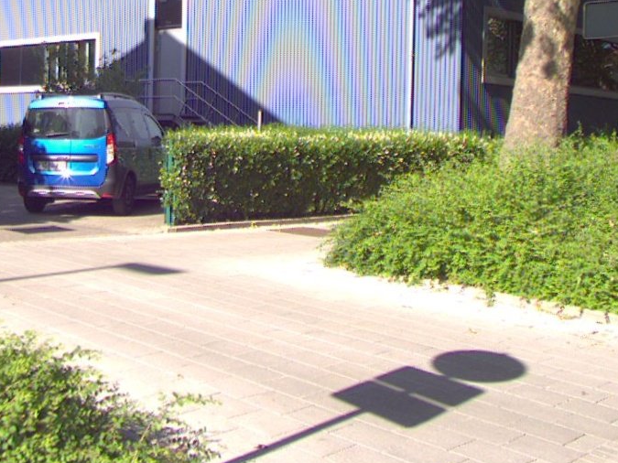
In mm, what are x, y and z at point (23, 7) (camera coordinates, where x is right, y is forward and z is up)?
(-10514, 32121, 7973)

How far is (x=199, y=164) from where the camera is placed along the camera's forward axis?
12160 millimetres

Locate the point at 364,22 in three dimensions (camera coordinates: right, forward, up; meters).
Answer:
(1.46, 24.85, 5.40)

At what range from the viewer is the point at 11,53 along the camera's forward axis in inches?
1284

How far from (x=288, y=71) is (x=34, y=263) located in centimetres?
1857

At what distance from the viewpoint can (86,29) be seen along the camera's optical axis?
100 ft

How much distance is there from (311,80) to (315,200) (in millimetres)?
11979

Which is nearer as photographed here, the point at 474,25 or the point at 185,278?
the point at 185,278

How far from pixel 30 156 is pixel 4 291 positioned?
6522 millimetres

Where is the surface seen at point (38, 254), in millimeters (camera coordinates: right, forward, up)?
(-2677, 8841, -249)

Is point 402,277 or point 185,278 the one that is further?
point 402,277

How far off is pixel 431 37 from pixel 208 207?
42.7 feet

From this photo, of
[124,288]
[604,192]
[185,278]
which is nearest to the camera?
[124,288]

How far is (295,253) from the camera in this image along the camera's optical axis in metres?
10.4

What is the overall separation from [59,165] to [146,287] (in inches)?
241

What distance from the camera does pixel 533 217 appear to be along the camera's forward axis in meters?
9.26

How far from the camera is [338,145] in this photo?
47.5 feet

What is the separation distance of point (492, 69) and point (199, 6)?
8882 mm

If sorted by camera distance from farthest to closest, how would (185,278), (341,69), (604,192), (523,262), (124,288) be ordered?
(341,69), (604,192), (523,262), (185,278), (124,288)

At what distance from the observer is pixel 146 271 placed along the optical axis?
8420mm

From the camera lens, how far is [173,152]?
39.1ft

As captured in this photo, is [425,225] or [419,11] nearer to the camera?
[425,225]

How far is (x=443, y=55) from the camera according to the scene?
23823mm
